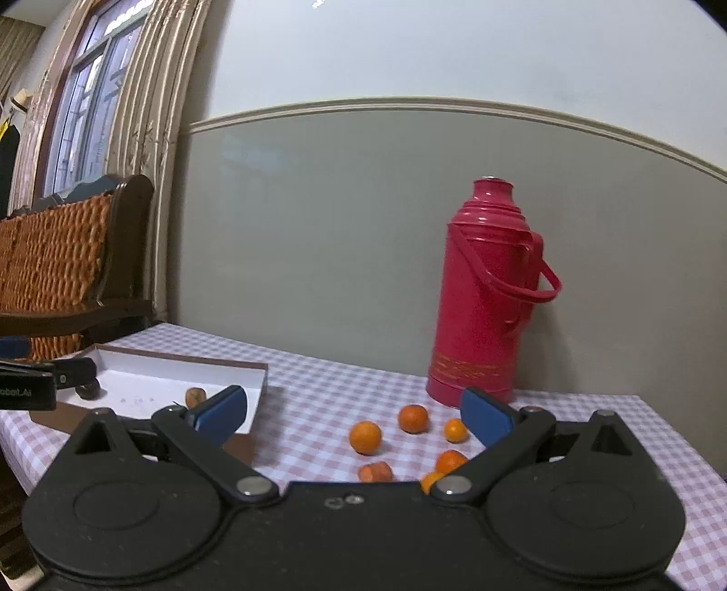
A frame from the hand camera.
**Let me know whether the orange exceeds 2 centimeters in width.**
yes

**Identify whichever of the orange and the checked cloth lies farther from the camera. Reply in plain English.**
That would be the checked cloth.

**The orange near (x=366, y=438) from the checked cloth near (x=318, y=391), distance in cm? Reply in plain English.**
Looks like 19.2 centimeters.

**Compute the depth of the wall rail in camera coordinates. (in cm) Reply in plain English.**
The wall rail sits about 61.1 centimeters away.

